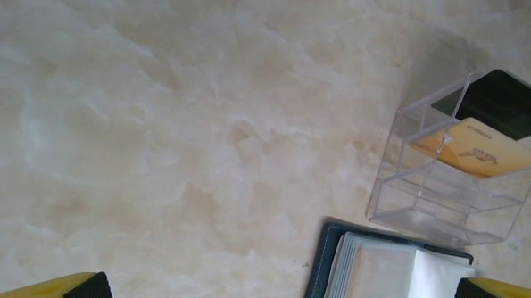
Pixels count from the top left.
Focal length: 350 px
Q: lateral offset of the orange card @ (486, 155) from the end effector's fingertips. Maybe 157 millimeters to the right.
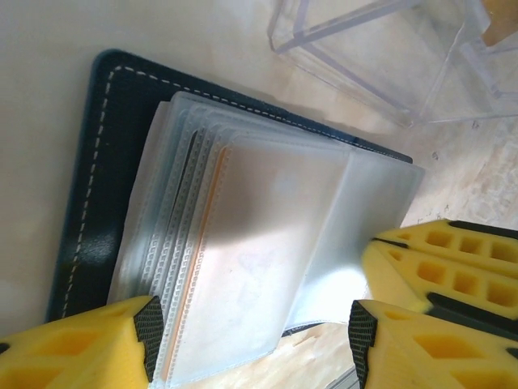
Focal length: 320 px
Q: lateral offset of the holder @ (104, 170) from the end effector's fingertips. Maybe 37 millimeters to the left.
